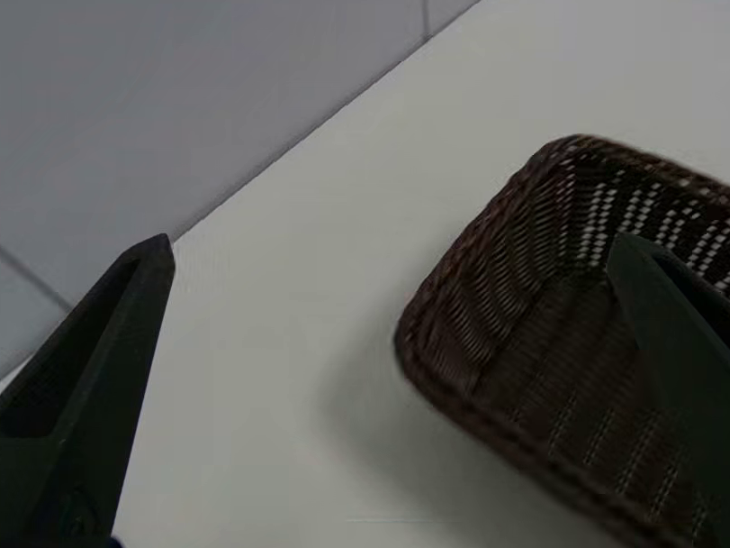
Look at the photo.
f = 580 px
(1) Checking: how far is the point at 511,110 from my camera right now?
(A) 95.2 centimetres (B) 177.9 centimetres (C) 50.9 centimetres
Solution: (C)
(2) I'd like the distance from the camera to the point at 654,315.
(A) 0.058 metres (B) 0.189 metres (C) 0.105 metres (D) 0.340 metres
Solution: (C)
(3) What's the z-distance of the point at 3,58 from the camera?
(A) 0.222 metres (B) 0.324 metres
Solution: (B)
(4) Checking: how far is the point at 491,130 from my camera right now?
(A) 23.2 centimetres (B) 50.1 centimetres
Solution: (B)
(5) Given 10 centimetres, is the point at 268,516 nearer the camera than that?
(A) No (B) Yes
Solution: (A)
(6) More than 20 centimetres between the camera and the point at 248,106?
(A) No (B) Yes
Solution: (B)
